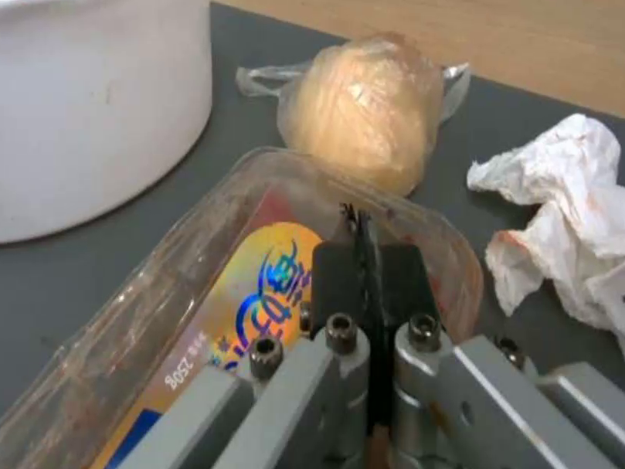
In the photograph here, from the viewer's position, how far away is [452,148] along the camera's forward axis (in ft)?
0.783

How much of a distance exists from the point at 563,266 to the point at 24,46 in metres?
0.231

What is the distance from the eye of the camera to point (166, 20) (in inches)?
7.68

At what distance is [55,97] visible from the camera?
0.171 m

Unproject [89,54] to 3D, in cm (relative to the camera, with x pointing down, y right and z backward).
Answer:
(-6.1, -10.0, -17.1)

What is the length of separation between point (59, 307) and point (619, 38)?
473mm

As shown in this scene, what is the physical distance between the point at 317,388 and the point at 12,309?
0.583 feet

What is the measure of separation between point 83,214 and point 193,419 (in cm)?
17.4

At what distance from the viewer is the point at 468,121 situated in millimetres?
257

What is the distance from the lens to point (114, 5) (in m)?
0.168

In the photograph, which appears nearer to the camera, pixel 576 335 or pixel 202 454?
pixel 202 454

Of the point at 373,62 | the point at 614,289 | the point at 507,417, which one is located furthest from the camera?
the point at 373,62

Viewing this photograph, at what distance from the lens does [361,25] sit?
1.252ft

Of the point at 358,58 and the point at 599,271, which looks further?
the point at 358,58

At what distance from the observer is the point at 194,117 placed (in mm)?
244

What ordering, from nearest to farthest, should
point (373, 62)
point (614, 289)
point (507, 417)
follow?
1. point (507, 417)
2. point (614, 289)
3. point (373, 62)

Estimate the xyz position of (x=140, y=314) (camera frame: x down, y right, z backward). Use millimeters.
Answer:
(27, -76, -169)

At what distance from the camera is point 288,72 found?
30.1cm

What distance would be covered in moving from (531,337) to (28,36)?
227 millimetres

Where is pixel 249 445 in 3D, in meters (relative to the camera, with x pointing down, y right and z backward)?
(0.027, -0.011, -0.064)

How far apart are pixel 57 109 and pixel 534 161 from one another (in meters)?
0.223

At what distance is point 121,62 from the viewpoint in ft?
0.602

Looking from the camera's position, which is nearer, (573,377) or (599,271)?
(573,377)
